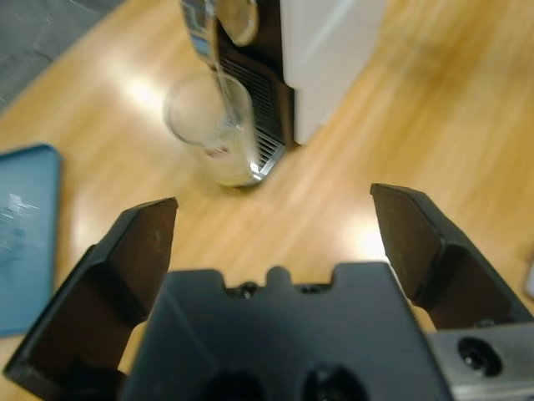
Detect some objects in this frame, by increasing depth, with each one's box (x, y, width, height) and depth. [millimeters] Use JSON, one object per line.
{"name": "white coffee machine", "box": [181, 0, 205, 175], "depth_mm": 186}
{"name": "blue plastic tray", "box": [0, 145, 61, 191], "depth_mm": 323}

